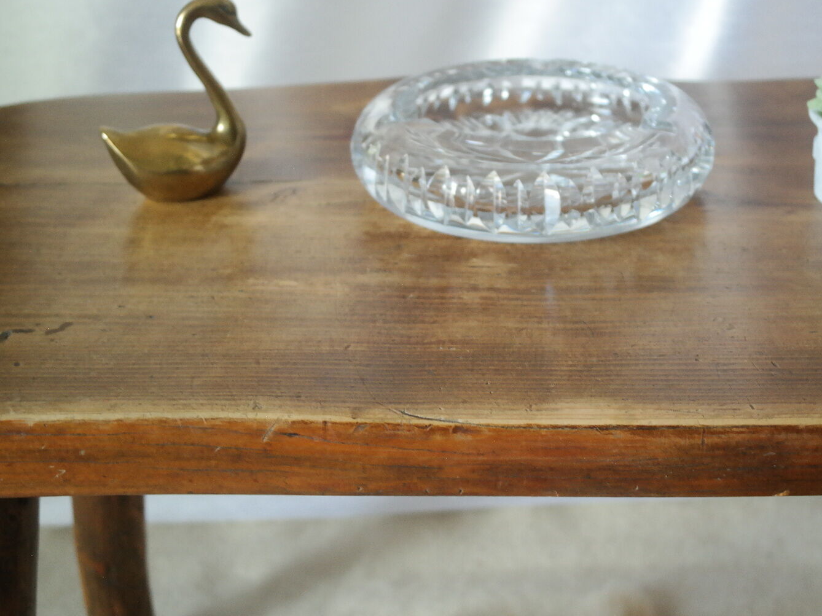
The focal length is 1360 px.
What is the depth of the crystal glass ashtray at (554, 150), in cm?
72.7
